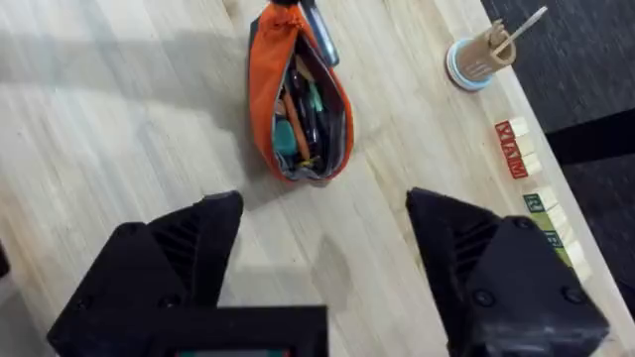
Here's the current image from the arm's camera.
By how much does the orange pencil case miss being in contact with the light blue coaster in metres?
0.218
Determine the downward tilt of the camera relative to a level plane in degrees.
72
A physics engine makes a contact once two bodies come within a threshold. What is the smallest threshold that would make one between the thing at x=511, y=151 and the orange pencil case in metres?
0.289
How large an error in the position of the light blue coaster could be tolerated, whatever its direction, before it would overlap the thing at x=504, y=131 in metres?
0.060
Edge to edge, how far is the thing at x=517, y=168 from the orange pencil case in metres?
0.297
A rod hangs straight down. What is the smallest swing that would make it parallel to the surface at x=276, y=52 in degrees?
35
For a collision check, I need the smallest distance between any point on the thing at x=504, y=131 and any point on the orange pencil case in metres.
0.284
